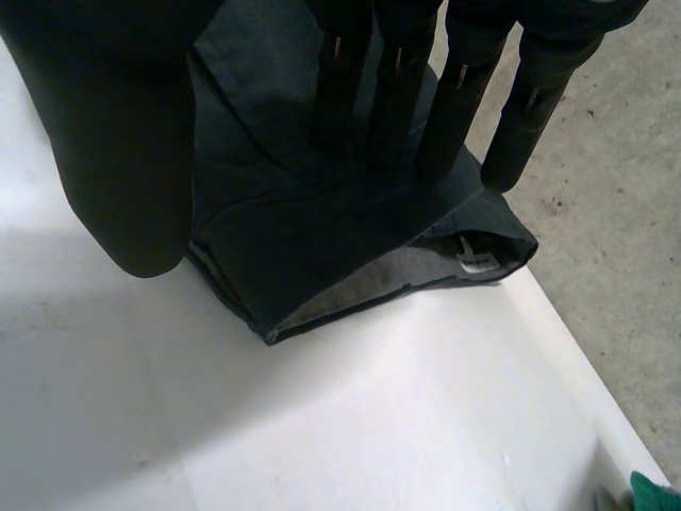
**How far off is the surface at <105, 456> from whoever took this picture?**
0.100 metres

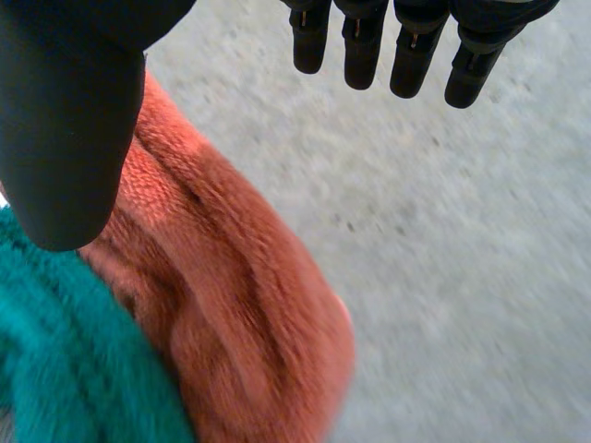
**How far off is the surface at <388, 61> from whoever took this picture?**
0.545 metres

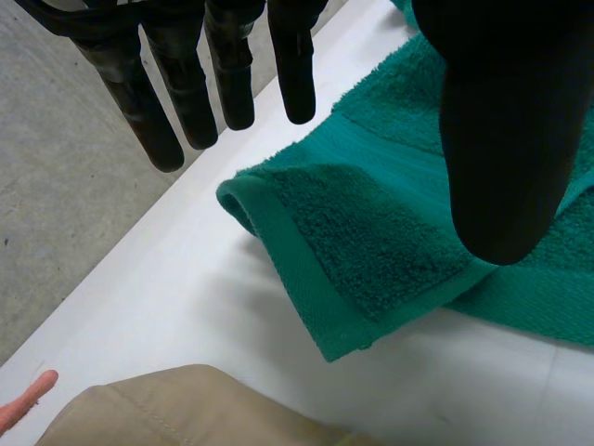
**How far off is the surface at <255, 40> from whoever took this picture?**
0.662 metres

